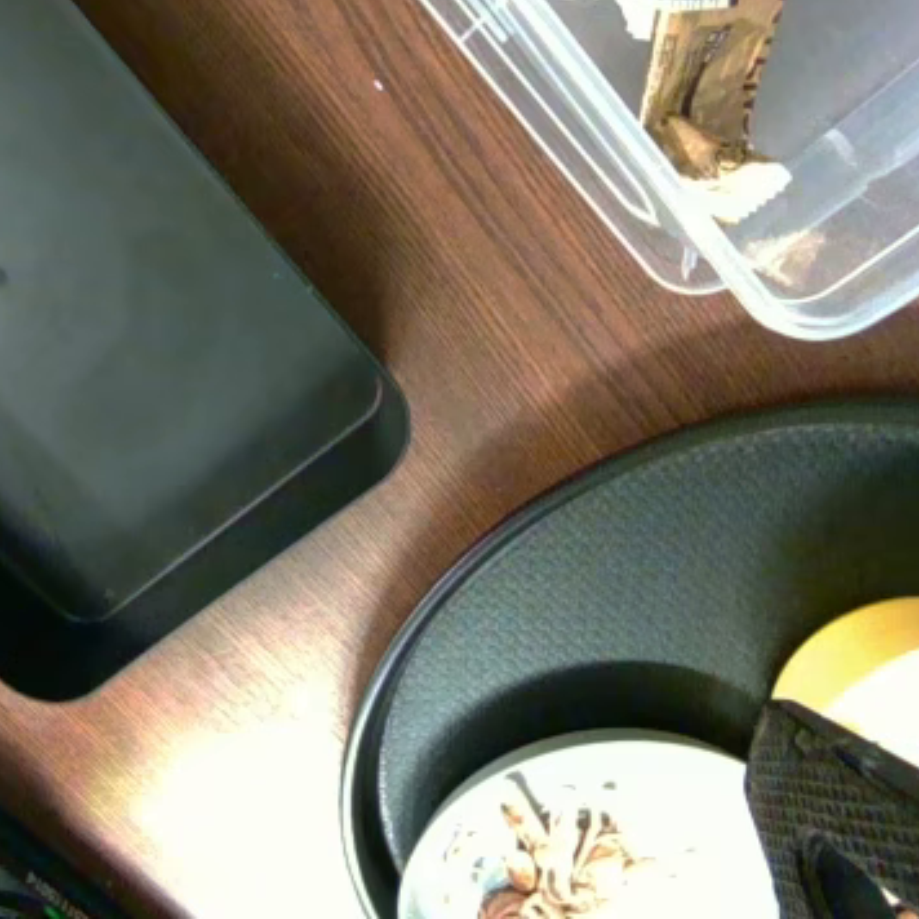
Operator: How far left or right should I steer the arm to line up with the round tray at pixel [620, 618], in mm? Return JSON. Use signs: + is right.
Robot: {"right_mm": 108}
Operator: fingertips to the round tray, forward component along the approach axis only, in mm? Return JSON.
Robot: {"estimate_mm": 201}
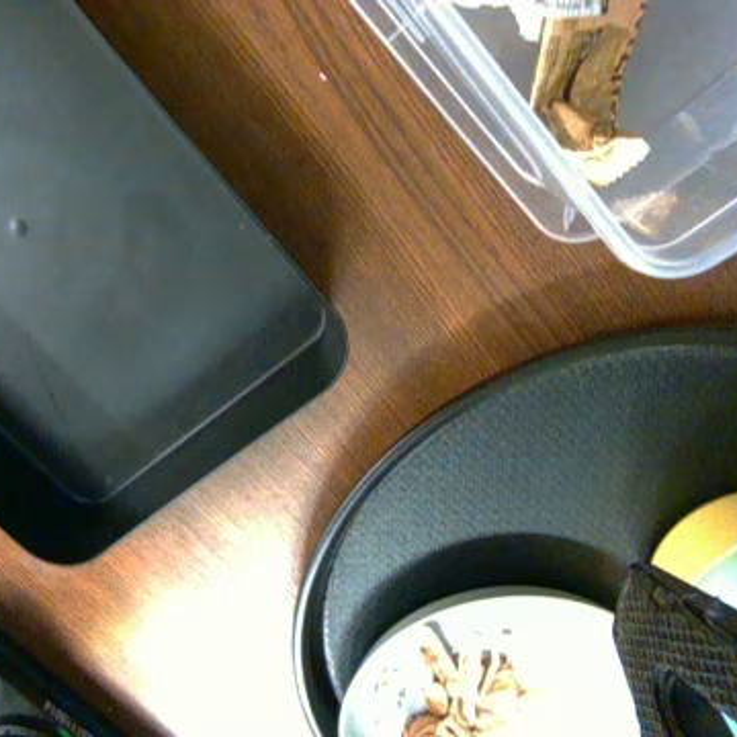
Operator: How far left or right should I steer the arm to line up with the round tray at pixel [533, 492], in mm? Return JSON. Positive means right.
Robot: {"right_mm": 116}
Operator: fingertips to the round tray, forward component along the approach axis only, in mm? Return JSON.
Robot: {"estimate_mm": 201}
